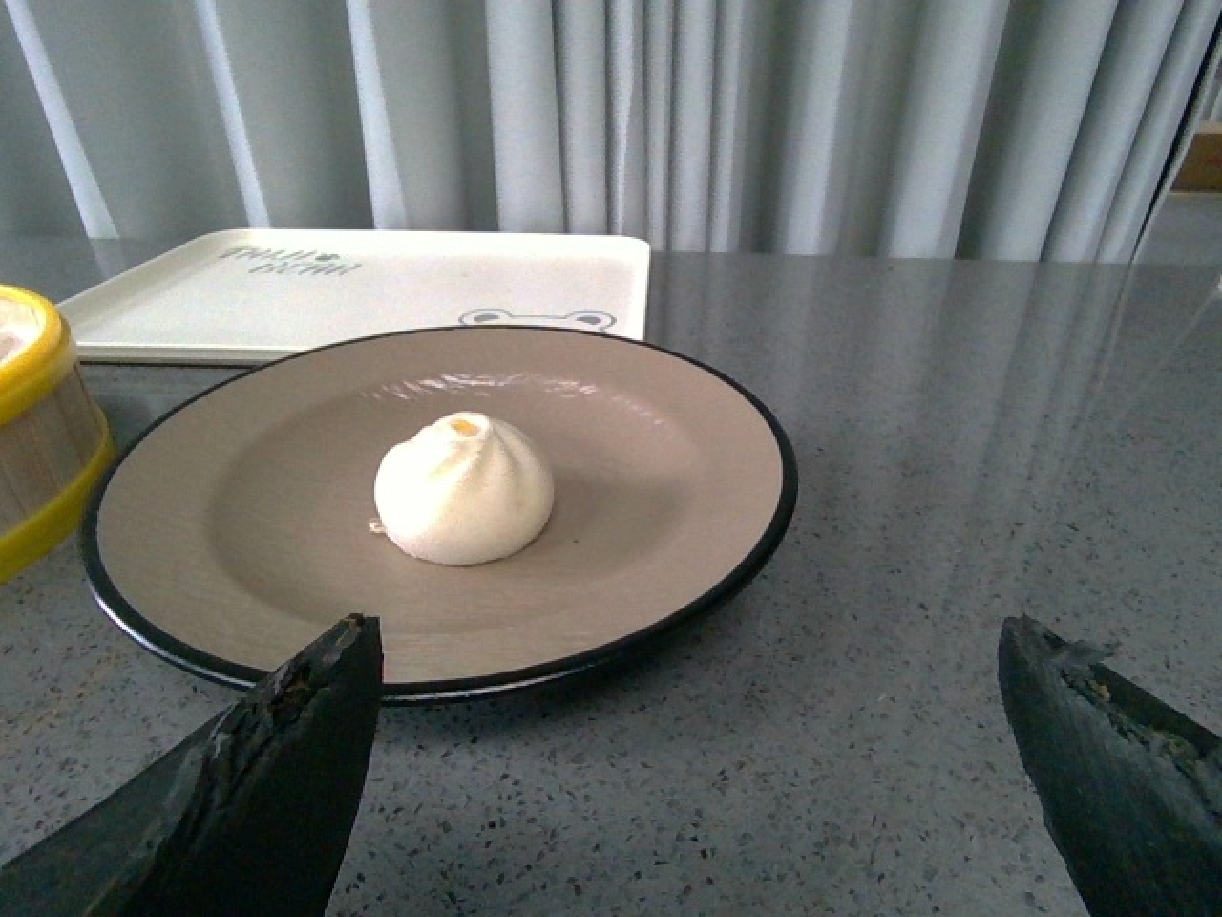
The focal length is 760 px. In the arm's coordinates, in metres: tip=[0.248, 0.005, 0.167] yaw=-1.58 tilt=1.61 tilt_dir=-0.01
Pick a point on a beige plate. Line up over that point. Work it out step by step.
Beige plate: pixel (650, 499)
Where the gripper would land: below the image
Offset right in the image ~ 0.002 m
Offset up in the image ~ 0.154 m
Image right, in the arm's axes = (cos(yaw), sin(yaw)) = (cos(-1.58), sin(-1.58)) = (-0.009, -1.000)
Image up, in the arm's axes = (-sin(yaw), cos(yaw)) = (1.000, -0.009)
Move = offset right * image right + offset up * image up = 0.002 * (-0.009, -1.000) + 0.154 * (1.000, -0.009) = (0.154, -0.003) m
New position = tip + move = (0.248, 0.005) + (0.154, -0.003) = (0.402, 0.002) m
Length of the move = sqrt(0.154**2 + (-0.003)**2) = 0.154 m
Already lined up (within 0.02 m)? 0.154 >= 0.02, so no
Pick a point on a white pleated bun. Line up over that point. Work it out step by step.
White pleated bun: pixel (464, 495)
Where the gripper would land: below the image
Offset right in the image ~ -0.054 m
Offset up in the image ~ 0.120 m
Image right, in the arm's axes = (cos(yaw), sin(yaw)) = (cos(-1.58), sin(-1.58)) = (-0.009, -1.000)
Image up, in the arm's axes = (-sin(yaw), cos(yaw)) = (1.000, -0.009)
Move = offset right * image right + offset up * image up = -0.054 * (-0.009, -1.000) + 0.120 * (1.000, -0.009) = (0.120, 0.053) m
New position = tip + move = (0.248, 0.005) + (0.120, 0.053) = (0.368, 0.058) m
Length of the move = sqrt(0.120**2 + 0.053**2) = 0.131 m
Already lined up (within 0.02 m)? 0.131 >= 0.02, so no
